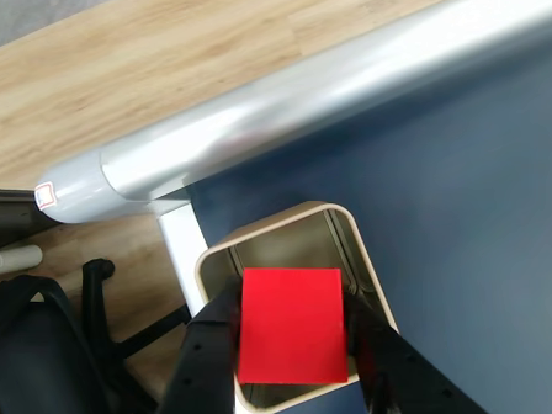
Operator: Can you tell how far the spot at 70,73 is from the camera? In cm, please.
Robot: 87
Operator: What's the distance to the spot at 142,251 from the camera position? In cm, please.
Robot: 93
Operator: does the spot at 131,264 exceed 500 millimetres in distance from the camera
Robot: yep
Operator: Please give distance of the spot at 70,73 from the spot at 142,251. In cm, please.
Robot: 58
